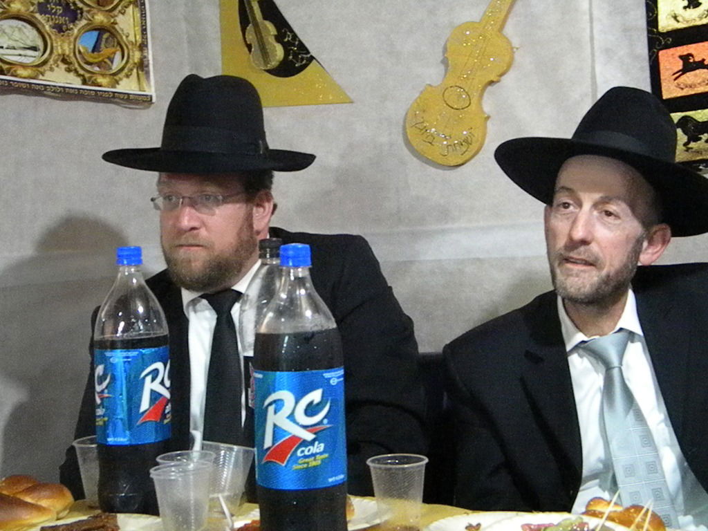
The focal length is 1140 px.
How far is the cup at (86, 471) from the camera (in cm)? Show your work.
Edge pixels: (83, 437), (96, 506)
Real size ≈ 8.9 cm
Size in the image = sqrt((96 - 83)^2 + (506 - 437)^2) = 70 px
Depth = focal length * real size / size in the image = 1140 * 8.9 / 70 = 144.9 cm
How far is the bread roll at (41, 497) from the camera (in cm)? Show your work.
Edge pixels: (22, 489), (68, 510)
Real size ≈ 6.0 cm
Size in the image = sqrt((68 - 22)^2 + (510 - 489)^2) = 51 px
Depth = focal length * real size / size in the image = 1140 * 6.0 / 51 = 134.1 cm
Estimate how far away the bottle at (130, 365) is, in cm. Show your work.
Edge pixels: (126, 246), (135, 513)
Real size ≈ 32.1 cm
Size in the image = sqrt((135 - 126)^2 + (513 - 246)^2) = 267 px
Depth = focal length * real size / size in the image = 1140 * 32.1 / 267 = 137.1 cm
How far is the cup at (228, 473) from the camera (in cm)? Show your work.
Edge pixels: (232, 444), (232, 515)
Real size ≈ 8.7 cm
Size in the image = 515 - 444 = 71 px
Depth = focal length * real size / size in the image = 1140 * 8.7 / 71 = 139.7 cm
